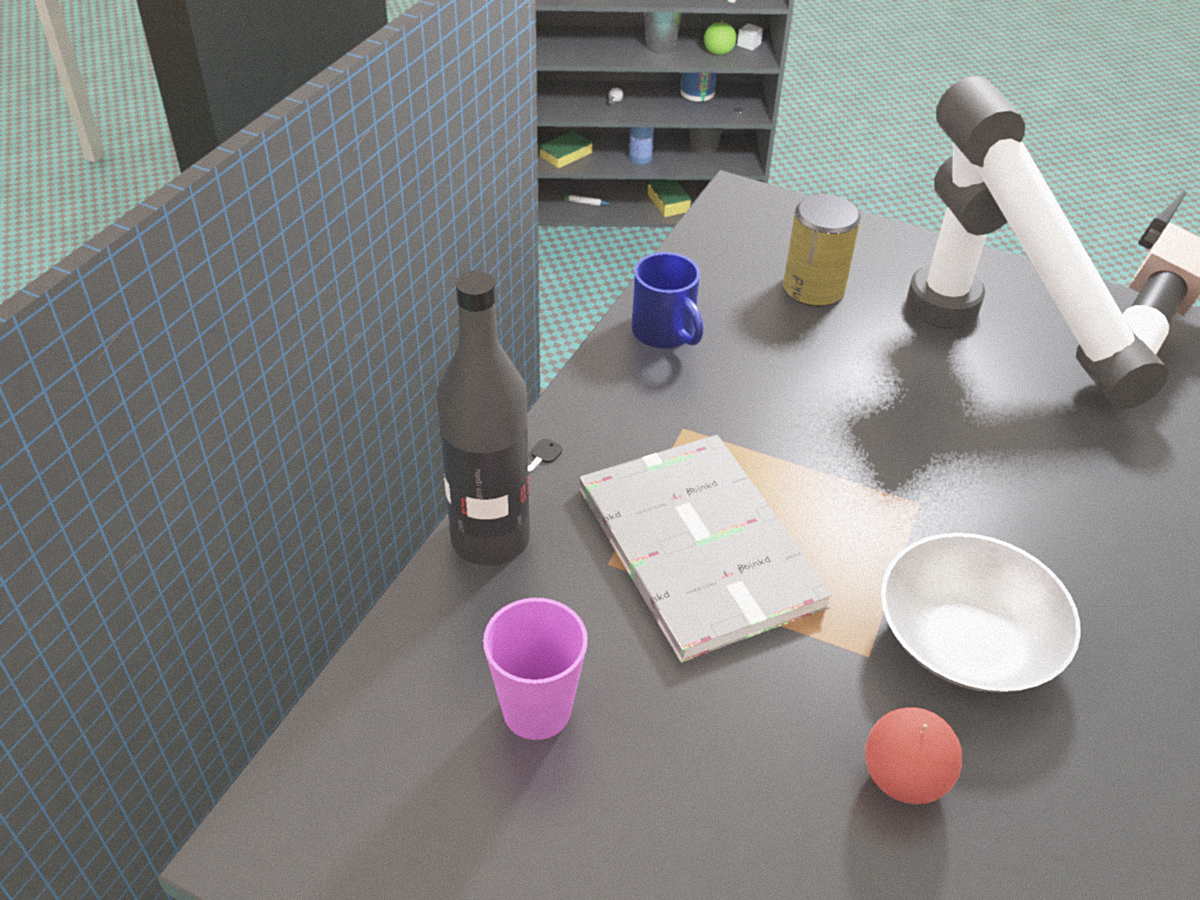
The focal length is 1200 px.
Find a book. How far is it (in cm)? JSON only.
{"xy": [703, 546], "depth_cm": 112.0}
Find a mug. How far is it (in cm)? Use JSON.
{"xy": [664, 308], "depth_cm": 130.6}
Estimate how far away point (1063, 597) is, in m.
1.062
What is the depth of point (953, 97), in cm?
122.8
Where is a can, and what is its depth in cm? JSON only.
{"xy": [821, 249], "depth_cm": 134.5}
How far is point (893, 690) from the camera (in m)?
1.037
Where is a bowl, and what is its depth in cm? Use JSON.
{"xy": [980, 612], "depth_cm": 109.3}
